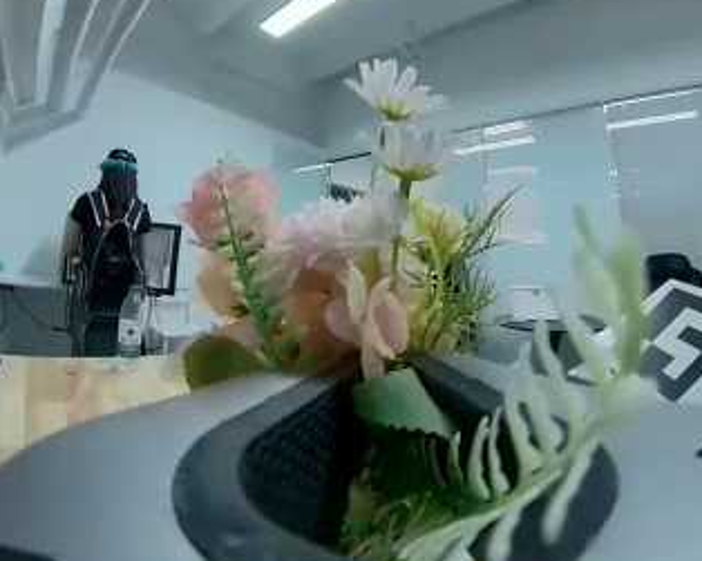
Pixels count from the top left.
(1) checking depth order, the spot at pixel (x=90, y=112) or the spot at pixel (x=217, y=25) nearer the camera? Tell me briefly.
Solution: Going with the spot at pixel (x=90, y=112).
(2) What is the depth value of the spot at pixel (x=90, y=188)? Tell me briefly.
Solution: 2.36 meters, roughly.
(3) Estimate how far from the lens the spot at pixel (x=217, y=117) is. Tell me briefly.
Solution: Depth: 3.10 meters.
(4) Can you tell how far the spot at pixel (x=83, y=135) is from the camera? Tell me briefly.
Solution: 2.24 meters, roughly.
